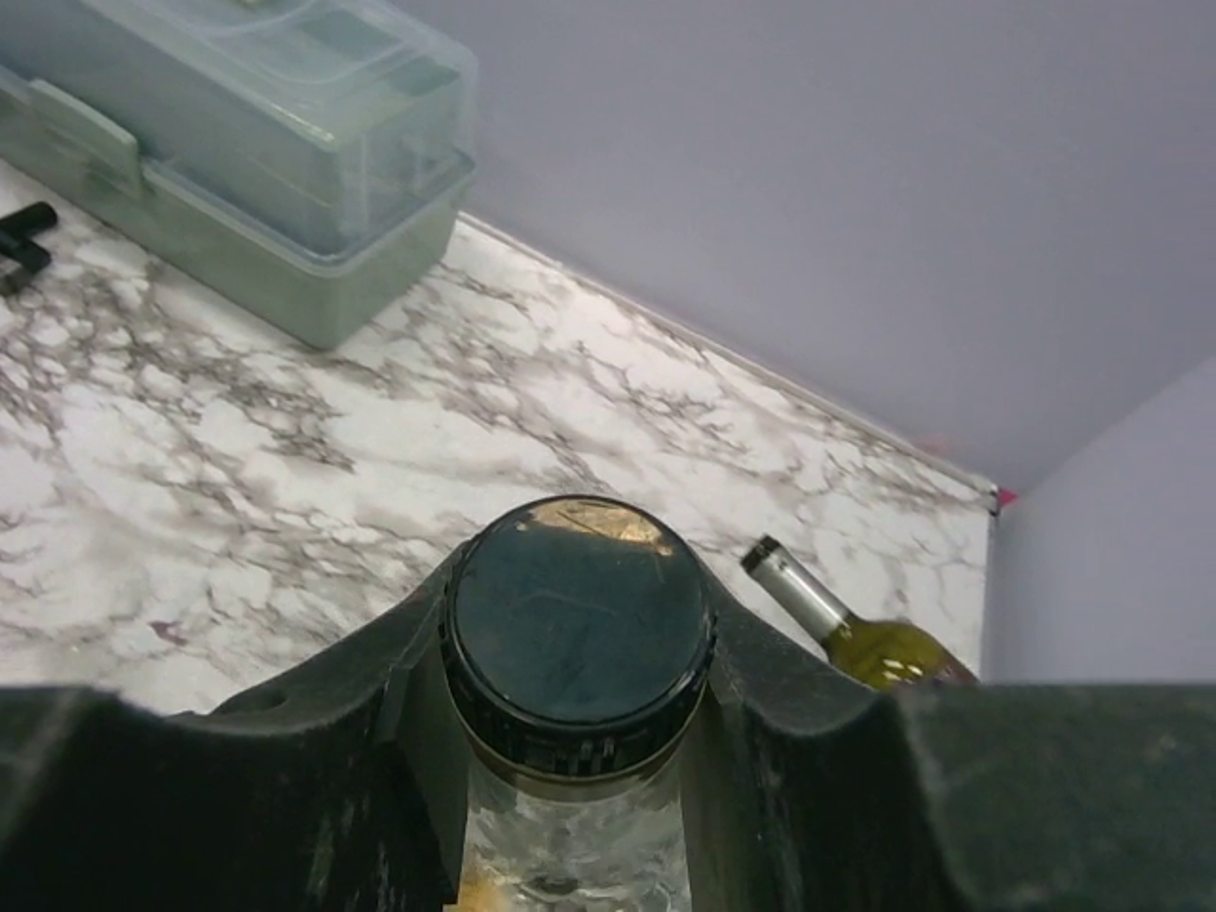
In a frame centered on the bare marble with image x pointing right, is the x coordinate of the wine bottle at [884, 654] negative or positive?
A) negative
B) positive
B
If a visual-servo error is the wine bottle at [884, 654]'s pixel position minus the black cap at [576, 631]'s, does the x part of that error point right or left?
A) right
B) left
A
If a reach ended at the black cap at [576, 631] instead of the bare marble, which way must the arm go to fix it, right or left?
A) right
B) left
B
Suppose a sound pulse were emitted from the camera. Which would it hit sooner, the bare marble or the black cap at [576, 631]?
A) the black cap
B) the bare marble
A
If the camera's view of one object were obstructed by the other after lining them up, which would be getting obstructed, the wine bottle at [884, 654] or the black cap at [576, 631]?
A) the wine bottle
B) the black cap
A
